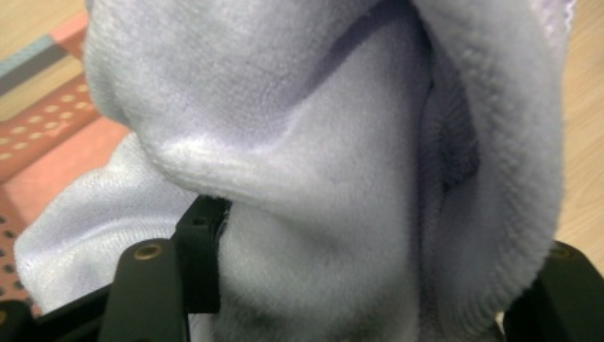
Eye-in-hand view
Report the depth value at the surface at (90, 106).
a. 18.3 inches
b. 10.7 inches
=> b
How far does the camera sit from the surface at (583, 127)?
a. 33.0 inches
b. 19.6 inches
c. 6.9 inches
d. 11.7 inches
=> d
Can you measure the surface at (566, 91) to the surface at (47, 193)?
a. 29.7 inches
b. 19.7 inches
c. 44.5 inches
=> b
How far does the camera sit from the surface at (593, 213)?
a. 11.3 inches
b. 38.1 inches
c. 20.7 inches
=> a
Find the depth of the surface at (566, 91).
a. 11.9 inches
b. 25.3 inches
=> a
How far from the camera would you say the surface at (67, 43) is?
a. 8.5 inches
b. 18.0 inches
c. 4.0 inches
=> a
